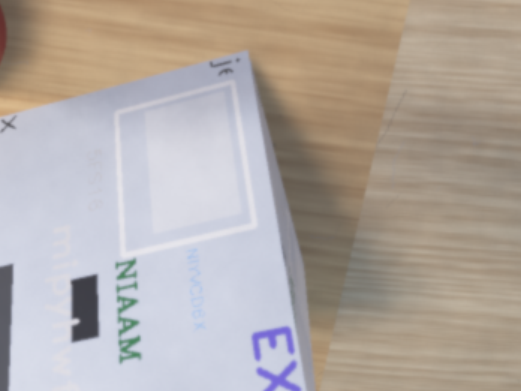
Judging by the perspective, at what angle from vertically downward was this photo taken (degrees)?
23 degrees
